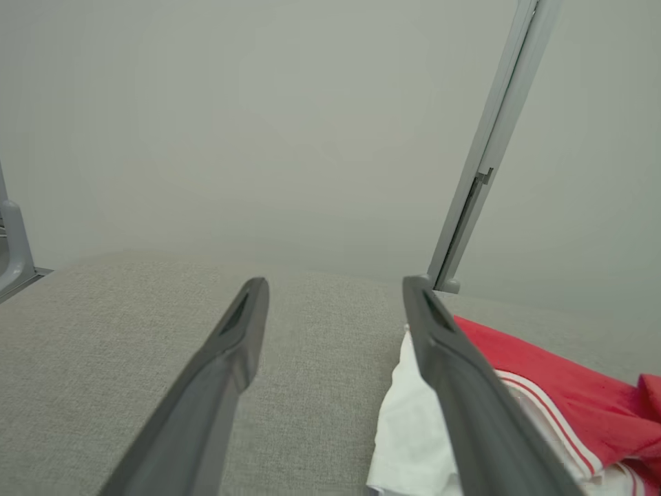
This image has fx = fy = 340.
Is pixel (x=289, y=431) less than 42 centimetres away from where the picture was taken? Answer yes or no.
Yes
Estimate the real-world distance between pixel (x=328, y=299) and pixel (x=23, y=172). No need to be exact. Don't use digits.
Seventy-seven centimetres
How do pixel (x=255, y=148) and pixel (x=55, y=294) compare, which is closer to the camera?
Pixel (x=55, y=294)
Along the viewing direction, how far away is pixel (x=328, y=299)? No need to be exact. Don't use digits.
Thirty-nine centimetres
Is pixel (x=331, y=269) more than 50 centimetres from where the picture was taken? Answer yes or no.
Yes
In this image, which is closer: pixel (x=23, y=172) or pixel (x=175, y=452)?
Pixel (x=175, y=452)
If I drew a straight line from pixel (x=55, y=294) to pixel (x=289, y=431), how long would it be? No need to be exact. Don't use digits.
Twenty-eight centimetres
